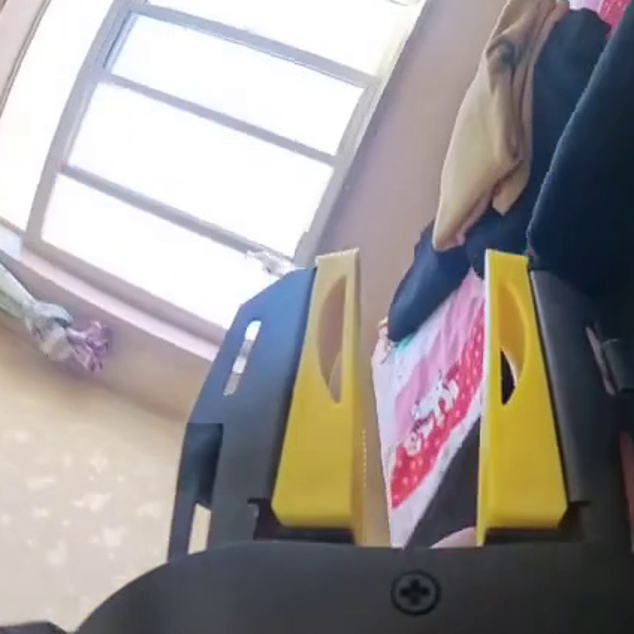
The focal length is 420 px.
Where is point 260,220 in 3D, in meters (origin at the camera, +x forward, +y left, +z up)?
(1.747, 0.245, 0.399)

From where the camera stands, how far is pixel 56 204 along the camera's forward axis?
1860 millimetres

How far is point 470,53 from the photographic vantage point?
134.6cm

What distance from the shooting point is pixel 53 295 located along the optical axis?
5.609 ft

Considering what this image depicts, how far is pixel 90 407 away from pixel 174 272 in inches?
26.37

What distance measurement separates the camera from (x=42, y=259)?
185.5 centimetres

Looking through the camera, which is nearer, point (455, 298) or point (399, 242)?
point (455, 298)

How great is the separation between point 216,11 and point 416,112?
1.092m

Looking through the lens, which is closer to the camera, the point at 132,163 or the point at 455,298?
the point at 455,298

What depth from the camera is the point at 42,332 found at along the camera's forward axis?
160.3 centimetres

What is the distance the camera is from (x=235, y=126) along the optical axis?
1.651 metres

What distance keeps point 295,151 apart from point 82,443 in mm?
1368

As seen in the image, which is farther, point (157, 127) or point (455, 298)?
point (157, 127)

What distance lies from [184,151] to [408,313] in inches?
56.57

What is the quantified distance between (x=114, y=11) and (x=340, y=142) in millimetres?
1348

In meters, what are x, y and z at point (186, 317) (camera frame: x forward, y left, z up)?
(1.827, 0.576, -0.010)

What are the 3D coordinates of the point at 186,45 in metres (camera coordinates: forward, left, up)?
(1.651, 0.661, 1.196)

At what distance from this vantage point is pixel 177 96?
168.7 cm

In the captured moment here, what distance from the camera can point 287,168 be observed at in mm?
1678

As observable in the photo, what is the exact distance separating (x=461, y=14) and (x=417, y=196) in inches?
31.77

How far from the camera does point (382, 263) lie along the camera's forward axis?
5.023 ft
